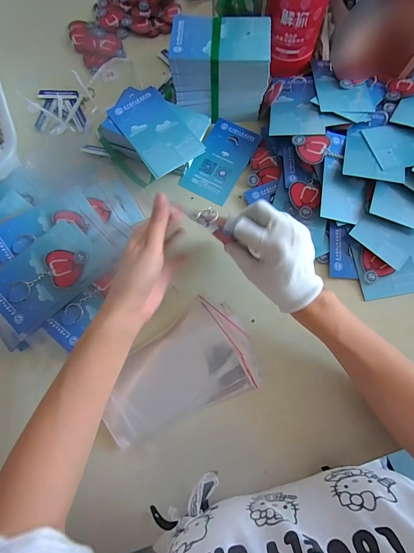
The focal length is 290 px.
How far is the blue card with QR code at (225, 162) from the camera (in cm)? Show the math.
Edges: (241, 126), (199, 196)
Actual span ≈ 12.9 cm
Span in the image = √((241 - 199)² + (196 - 126)²) = 82 px
Distance from the camera = focal length · actual span / span in the image = 290 · 12.9 / 82 = 45.6 cm
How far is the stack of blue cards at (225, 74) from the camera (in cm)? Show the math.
Edges: (214, 17), (214, 121)
Actual span ≈ 15.9 cm
Span in the image = 121 - 17 = 104 px
Distance from the camera = focal length · actual span / span in the image = 290 · 15.9 / 104 = 44.3 cm
